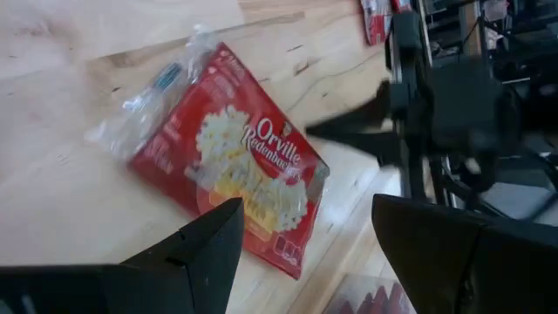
- side shift to align with the red popcorn packet at (225, 151): Left by 5.1 centimeters
- the red popcorn packet at (225, 151) forward separation from fingertips along the tool axis: 9.6 centimeters
